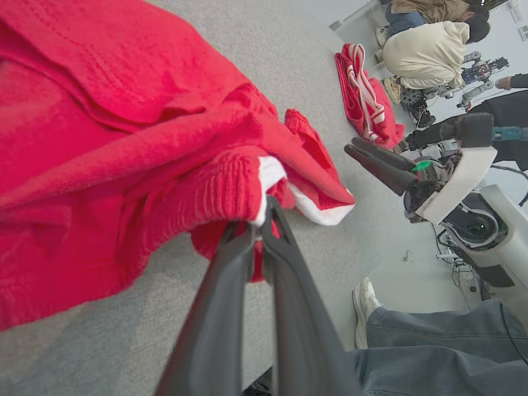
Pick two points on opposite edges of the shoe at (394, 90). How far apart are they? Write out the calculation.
Real span ~ 24.3 cm
Edge pixels: (387, 77), (400, 102)
Span in pixels = sqrt((400 - 387)**2 + (102 - 77)**2) = 28 px
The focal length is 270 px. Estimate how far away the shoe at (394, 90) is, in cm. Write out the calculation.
Depth = focal length * real span / span in pixels = 270 * 24.3 / 28 = 234.3 cm
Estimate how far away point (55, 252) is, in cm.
11.8
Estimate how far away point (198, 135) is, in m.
0.12
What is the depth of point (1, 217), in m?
0.10
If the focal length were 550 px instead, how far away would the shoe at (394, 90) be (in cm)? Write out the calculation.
Depth = focal length * real span / span in pixels = 550 * 24.3 / 28 = 477.3 cm
